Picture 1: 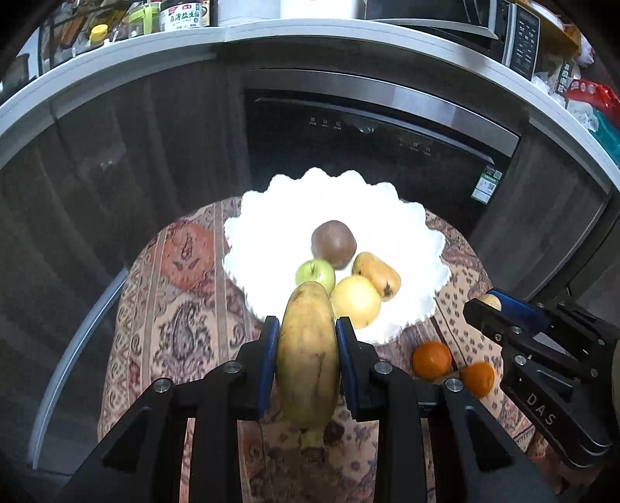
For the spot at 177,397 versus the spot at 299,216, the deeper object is the spot at 299,216.
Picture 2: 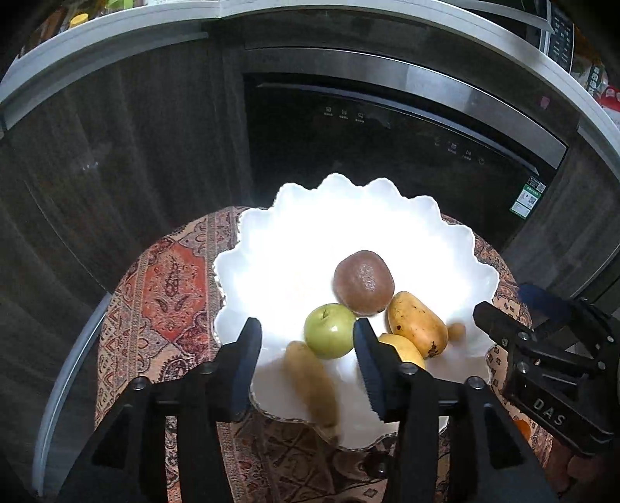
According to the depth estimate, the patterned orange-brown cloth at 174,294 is 9.9 in from the camera.
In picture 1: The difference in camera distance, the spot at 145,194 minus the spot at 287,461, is 7.5 in.
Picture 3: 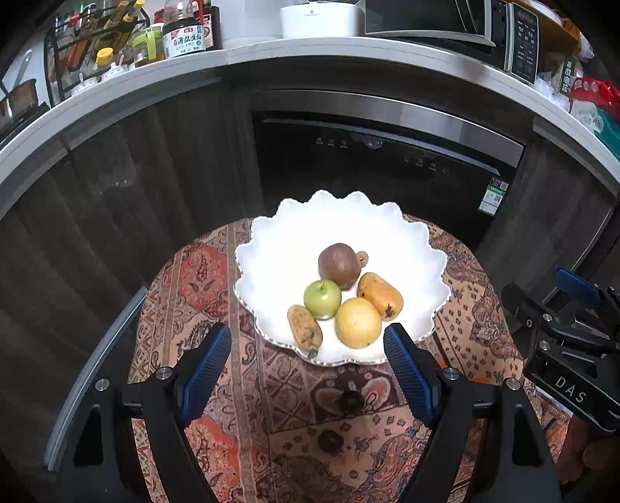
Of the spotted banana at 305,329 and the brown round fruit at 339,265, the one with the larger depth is the brown round fruit.
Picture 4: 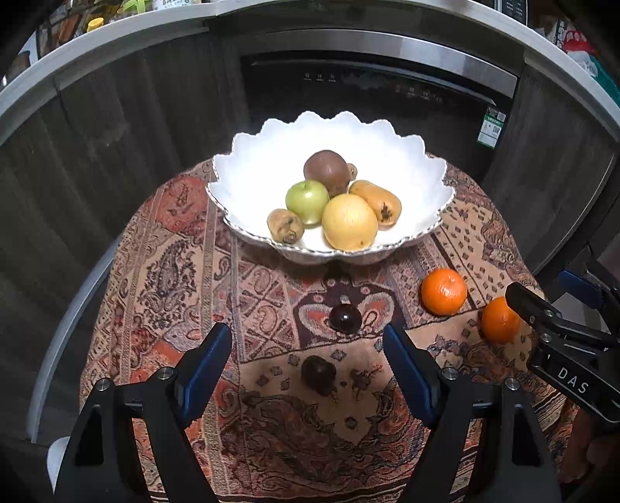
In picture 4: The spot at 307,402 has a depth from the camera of 6.7 in.
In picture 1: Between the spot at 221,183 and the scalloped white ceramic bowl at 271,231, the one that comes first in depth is the scalloped white ceramic bowl at 271,231.
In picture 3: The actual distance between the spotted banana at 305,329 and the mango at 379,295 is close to 4.2 in.
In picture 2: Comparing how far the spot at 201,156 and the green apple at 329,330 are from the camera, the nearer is the green apple at 329,330.
